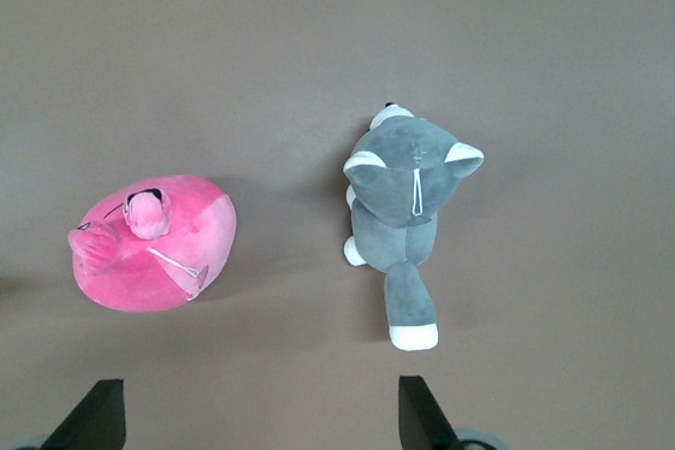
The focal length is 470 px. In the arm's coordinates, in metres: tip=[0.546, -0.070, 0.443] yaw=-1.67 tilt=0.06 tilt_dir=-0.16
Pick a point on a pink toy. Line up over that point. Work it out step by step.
Pink toy: pixel (152, 244)
Going straight down, the gripper lands at: (280, 244)
Error right in the image ≈ -0.122 m
Error up in the image ≈ 0.019 m
Image right, in the arm's axes = (cos(yaw), sin(yaw)) = (cos(-1.67), sin(-1.67)) = (-0.099, -0.995)
Image up, in the arm's axes = (-sin(yaw), cos(yaw)) = (0.995, -0.099)
Move = error right · image right + error up · image up = -0.122 · (-0.099, -0.995) + 0.019 · (0.995, -0.099) = (0.031, 0.120) m
Goal = tip + move = (0.546, -0.070) + (0.031, 0.120) = (0.577, 0.050) m
Distance to move = √(0.031² + 0.120²) = 0.124 m
Lined up already (within 0.02 m)? 0.124 ≥ 0.02, so no
